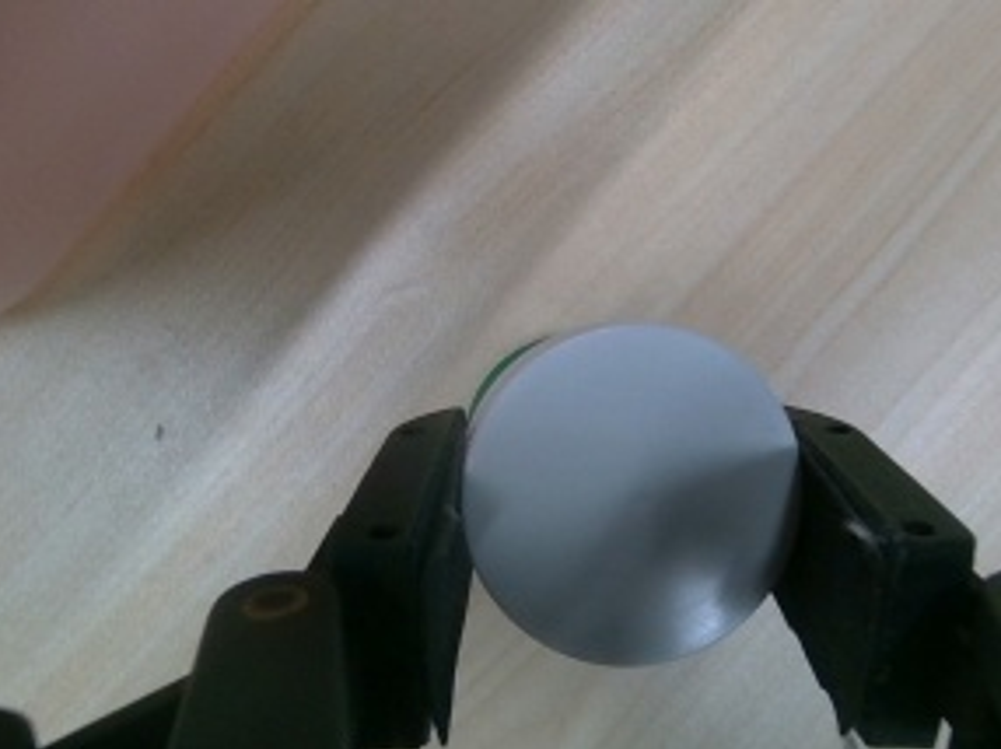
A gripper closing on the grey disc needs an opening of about 0.036 metres.
